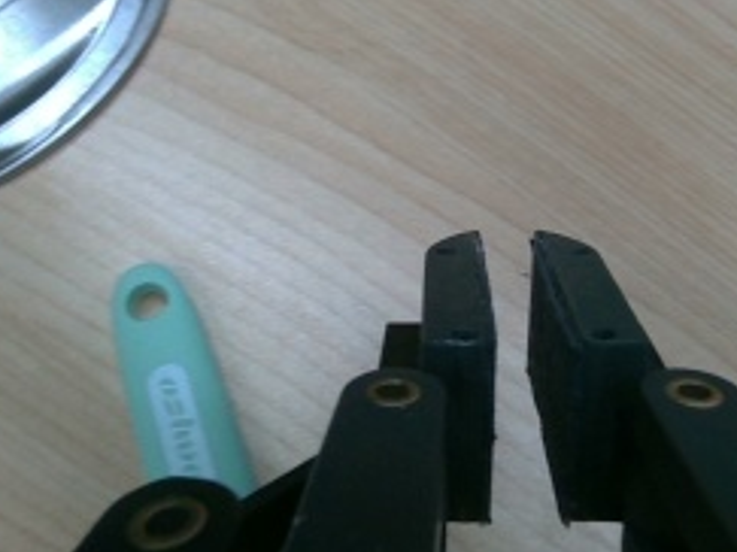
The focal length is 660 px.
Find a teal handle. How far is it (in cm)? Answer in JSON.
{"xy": [189, 441], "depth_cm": 12.2}
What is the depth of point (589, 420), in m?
0.075
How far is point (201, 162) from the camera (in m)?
0.147
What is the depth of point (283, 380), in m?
0.133
